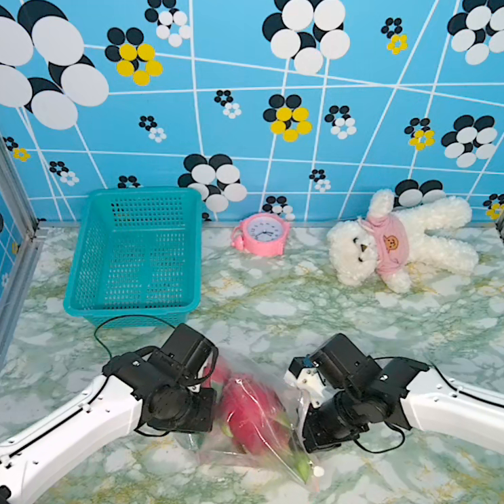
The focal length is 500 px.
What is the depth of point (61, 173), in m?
1.159
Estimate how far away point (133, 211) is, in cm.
117.9
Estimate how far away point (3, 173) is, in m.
1.105
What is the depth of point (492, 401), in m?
0.528
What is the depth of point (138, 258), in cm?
115.9
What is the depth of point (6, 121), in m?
1.046
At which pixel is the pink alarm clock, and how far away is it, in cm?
(261, 234), 117.8 cm
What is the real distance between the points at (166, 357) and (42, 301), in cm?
53.7
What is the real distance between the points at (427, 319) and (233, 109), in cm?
60.0
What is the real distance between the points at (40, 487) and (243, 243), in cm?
78.4
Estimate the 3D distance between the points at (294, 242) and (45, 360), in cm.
60.8
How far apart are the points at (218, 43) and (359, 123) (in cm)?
34.2
